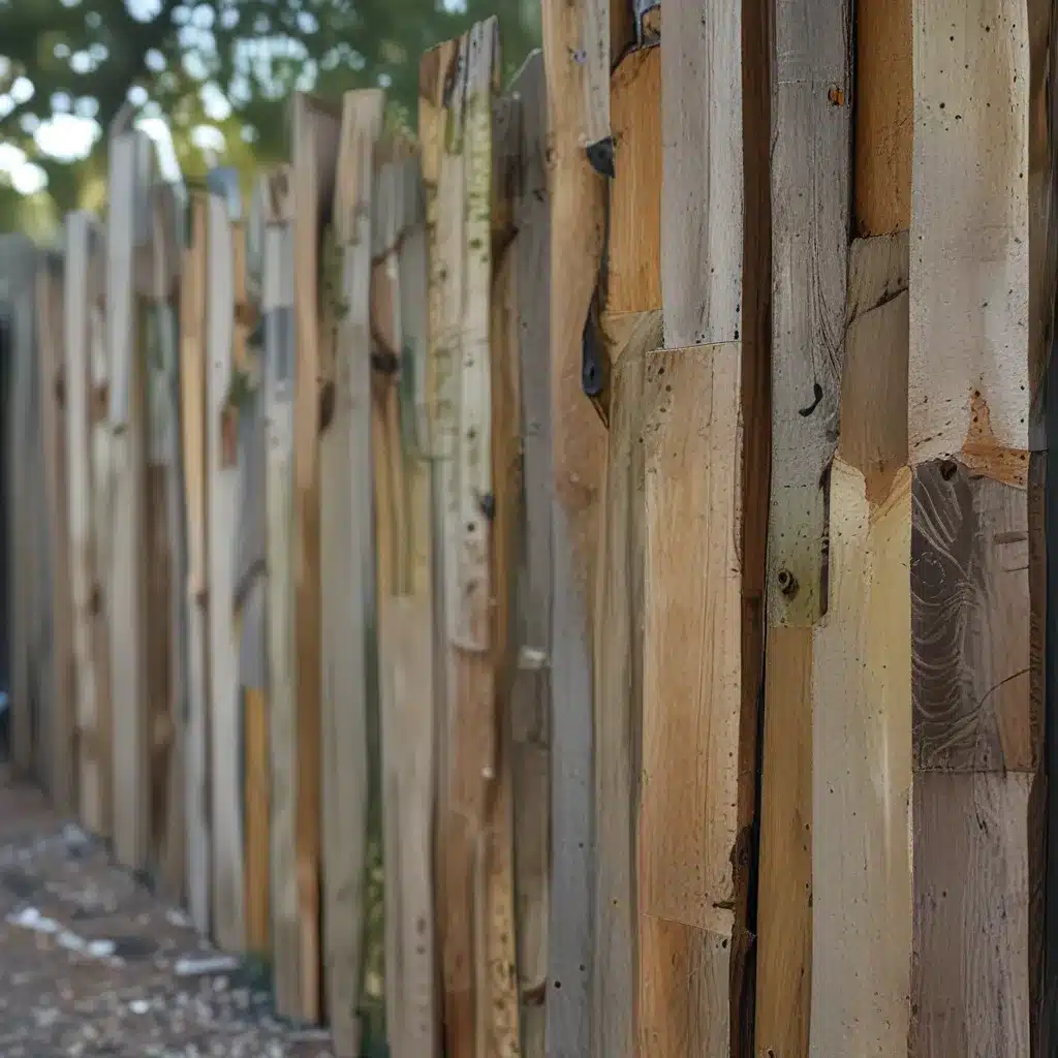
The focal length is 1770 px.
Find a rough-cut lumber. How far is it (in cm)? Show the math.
Pixel: (304, 565)
Edges: (304, 1016), (310, 101)
Span in pixels = sqrt((310 - 304)^2 + (1016 - 101)^2) = 915 px
Actual span: about 172.0 cm
Distance = focal length * actual span / span in pixels = 1770 * 172.0 / 915 = 332.7 cm
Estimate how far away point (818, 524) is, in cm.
243.2
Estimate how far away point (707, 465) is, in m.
2.515
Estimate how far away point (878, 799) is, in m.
2.369
